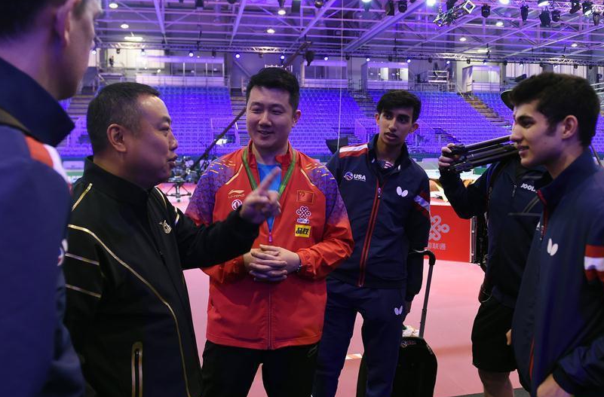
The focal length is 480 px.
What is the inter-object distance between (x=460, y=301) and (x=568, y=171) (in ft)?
12.0

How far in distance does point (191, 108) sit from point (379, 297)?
1885cm

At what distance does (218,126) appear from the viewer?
1932 cm

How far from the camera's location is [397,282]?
2.48m

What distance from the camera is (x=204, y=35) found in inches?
764

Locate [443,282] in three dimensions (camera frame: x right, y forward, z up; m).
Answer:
(1.62, 5.52, -0.96)

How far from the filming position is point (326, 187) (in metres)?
2.00

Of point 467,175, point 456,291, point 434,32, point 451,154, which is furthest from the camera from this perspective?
point 434,32

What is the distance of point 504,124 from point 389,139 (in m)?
20.9

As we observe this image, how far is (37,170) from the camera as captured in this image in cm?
56

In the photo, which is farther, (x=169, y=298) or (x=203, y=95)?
(x=203, y=95)

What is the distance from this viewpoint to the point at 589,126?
4.99ft

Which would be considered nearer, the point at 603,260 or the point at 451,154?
the point at 603,260

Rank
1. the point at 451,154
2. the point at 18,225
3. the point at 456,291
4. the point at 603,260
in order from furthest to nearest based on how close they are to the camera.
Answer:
the point at 456,291 > the point at 451,154 > the point at 603,260 > the point at 18,225

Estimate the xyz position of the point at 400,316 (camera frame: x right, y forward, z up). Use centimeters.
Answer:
(50, 245, -60)

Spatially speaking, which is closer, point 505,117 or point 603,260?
point 603,260

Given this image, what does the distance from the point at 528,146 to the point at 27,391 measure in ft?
4.99

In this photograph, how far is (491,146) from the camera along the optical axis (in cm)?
228

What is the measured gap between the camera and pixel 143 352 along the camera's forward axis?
48.8 inches

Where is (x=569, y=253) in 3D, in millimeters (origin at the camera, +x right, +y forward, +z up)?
(767, 1368, -158)

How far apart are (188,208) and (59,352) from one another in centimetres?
125

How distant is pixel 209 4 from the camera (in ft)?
53.2

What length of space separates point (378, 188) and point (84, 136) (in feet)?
55.6
